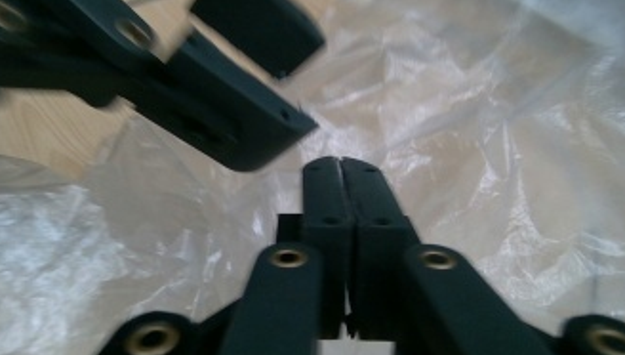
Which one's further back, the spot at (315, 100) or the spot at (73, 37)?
spot at (315, 100)

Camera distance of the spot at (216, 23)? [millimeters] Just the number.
131

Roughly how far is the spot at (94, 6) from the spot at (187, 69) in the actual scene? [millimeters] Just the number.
22

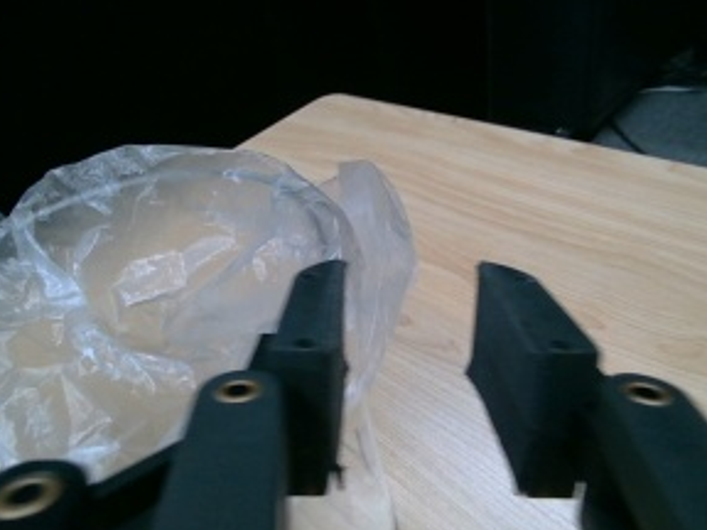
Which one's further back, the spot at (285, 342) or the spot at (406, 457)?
spot at (406, 457)

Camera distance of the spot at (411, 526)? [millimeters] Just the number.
240

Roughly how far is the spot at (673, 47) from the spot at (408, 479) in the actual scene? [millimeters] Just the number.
2053

